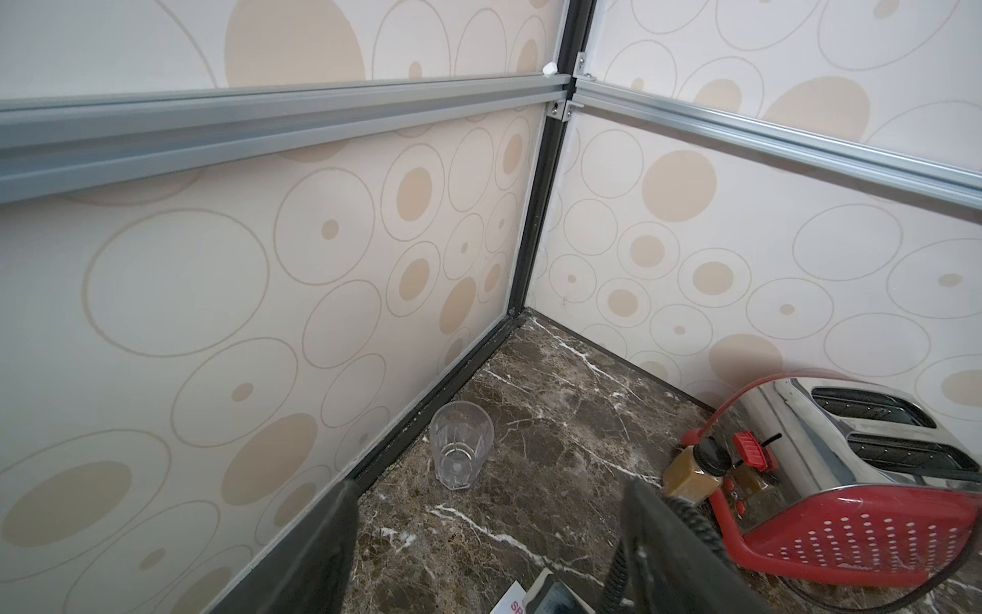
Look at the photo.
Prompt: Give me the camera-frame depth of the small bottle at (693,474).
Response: 45.4 cm

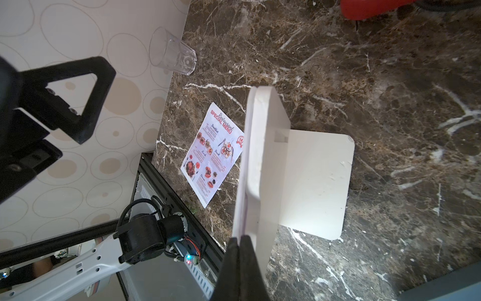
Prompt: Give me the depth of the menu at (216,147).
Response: 40.2 cm

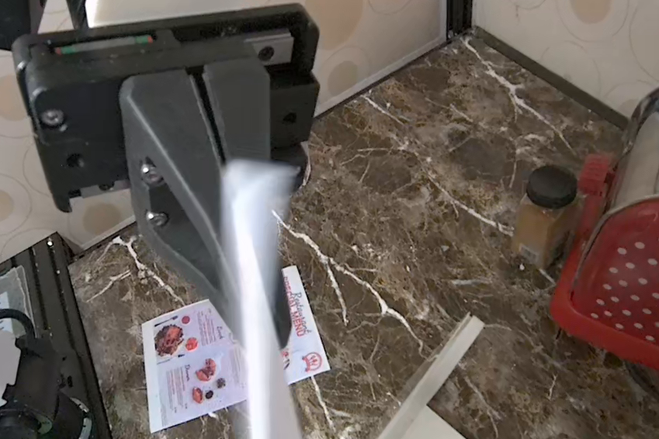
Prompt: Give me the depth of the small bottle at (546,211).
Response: 50.5 cm

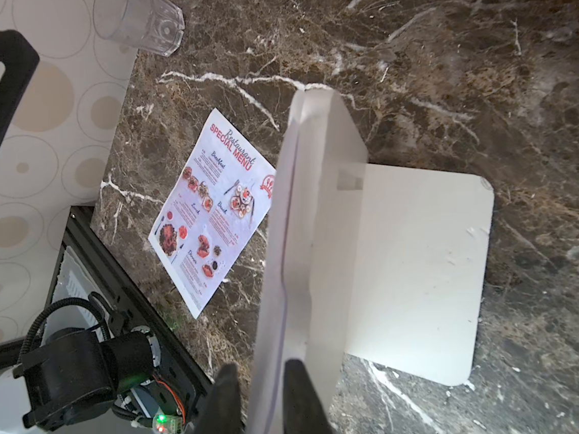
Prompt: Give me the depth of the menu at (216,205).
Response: 41.5 cm

